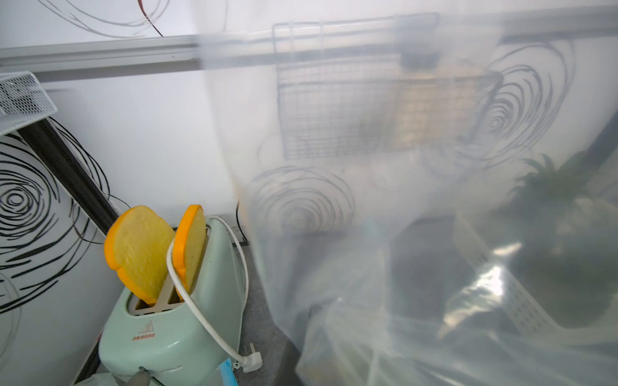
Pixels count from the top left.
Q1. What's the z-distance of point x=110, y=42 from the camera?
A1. Depth: 0.316 m.

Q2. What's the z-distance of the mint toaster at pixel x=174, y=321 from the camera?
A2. Depth: 0.262 m.

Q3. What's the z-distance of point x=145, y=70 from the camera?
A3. Depth: 0.352 m.

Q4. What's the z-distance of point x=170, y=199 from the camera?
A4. Depth: 0.502 m.

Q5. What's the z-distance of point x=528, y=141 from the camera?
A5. Depth: 0.527 m.

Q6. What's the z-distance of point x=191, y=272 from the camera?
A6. Depth: 0.292 m.

